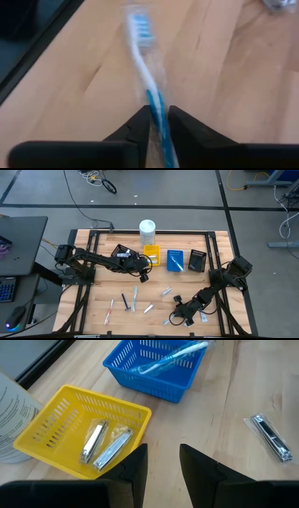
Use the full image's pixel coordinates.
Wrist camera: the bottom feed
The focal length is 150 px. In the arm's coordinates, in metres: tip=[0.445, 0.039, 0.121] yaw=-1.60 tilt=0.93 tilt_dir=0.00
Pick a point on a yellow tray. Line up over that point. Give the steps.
Yellow tray: at (38, 433)
Going straight down, the gripper lands at: (161, 486)
Gap right in the image ≈ -0.176 m
Gap up in the image ≈ 0.065 m
Image right, in the arm's axes = (cos(yaw), sin(yaw)) = (cos(-1.60), sin(-1.60)) = (-0.029, -1.000)
Image up, in the arm's axes = (-sin(yaw), cos(yaw)) = (1.000, -0.029)
Move = gap right × image right + gap up × image up = -0.176 × (-0.029, -1.000) + 0.065 × (1.000, -0.029) = (0.070, 0.174) m
Target = tip + move = (0.445, 0.039) + (0.070, 0.174) = (0.515, 0.213) m
Length of the move = √(0.070² + 0.174²) = 0.188 m
Lined up to begin with (within 0.02 m)? 0.188 ≥ 0.02, so no
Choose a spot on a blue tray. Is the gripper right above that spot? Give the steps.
Blue tray: at (139, 376)
Going straight down, the gripper lands at: (161, 486)
Gap right in the image ≈ -0.030 m
Gap up in the image ≈ 0.153 m
Image right, in the arm's axes = (cos(yaw), sin(yaw)) = (cos(-1.60), sin(-1.60)) = (-0.029, -1.000)
Image up, in the arm's axes = (-sin(yaw), cos(yaw)) = (1.000, -0.029)
Move = gap right × image right + gap up × image up = -0.030 × (-0.029, -1.000) + 0.153 × (1.000, -0.029) = (0.154, 0.026) m
Target = tip + move = (0.445, 0.039) + (0.154, 0.026) = (0.599, 0.065) m
Length of the move = √(0.154² + 0.026²) = 0.156 m
Lined up (within 0.02 m)? 0.156 ≥ 0.02, so no
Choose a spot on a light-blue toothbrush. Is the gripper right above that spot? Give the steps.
Light-blue toothbrush: at (173, 356)
Going straight down, the gripper lands at: (161, 486)
Gap right in the image ≈ 0.028 m
Gap up in the image ≈ 0.209 m
Image right, in the arm's axes = (cos(yaw), sin(yaw)) = (cos(-1.60), sin(-1.60)) = (-0.029, -1.000)
Image up, in the arm's axes = (-sin(yaw), cos(yaw)) = (1.000, -0.029)
Move = gap right × image right + gap up × image up = 0.028 × (-0.029, -1.000) + 0.209 × (1.000, -0.029) = (0.208, -0.034) m
Target = tip + move = (0.445, 0.039) + (0.208, -0.034) = (0.653, 0.005) m
Length of the move = √(0.208² + (-0.034)²) = 0.211 m
Lined up (within 0.02 m)? 0.211 ≥ 0.02, so no
